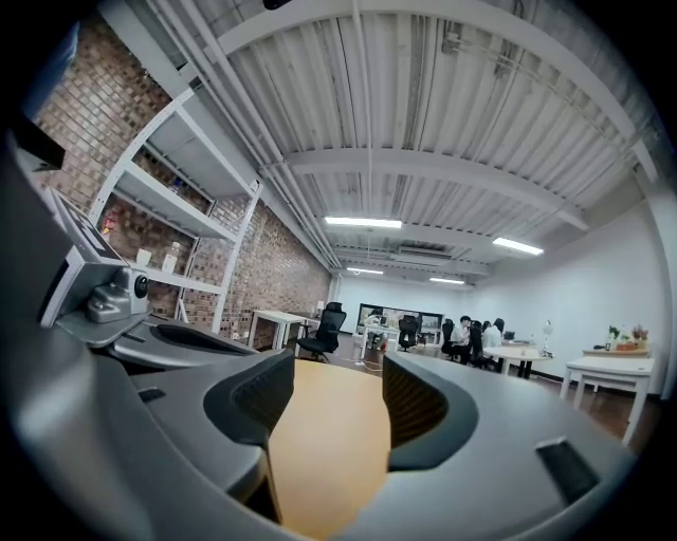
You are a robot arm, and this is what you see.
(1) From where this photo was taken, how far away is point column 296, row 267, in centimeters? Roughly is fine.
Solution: Close to 327 cm.
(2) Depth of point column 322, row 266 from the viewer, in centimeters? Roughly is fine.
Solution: Depth: 480 cm.
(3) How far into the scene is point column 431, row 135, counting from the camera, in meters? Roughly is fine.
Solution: It's roughly 1.21 m from the lens.
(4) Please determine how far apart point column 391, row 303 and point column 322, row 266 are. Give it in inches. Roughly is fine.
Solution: approx 90 in
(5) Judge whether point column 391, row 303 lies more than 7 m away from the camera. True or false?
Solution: False.
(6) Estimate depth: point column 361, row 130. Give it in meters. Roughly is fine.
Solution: Its depth is about 1.35 m.
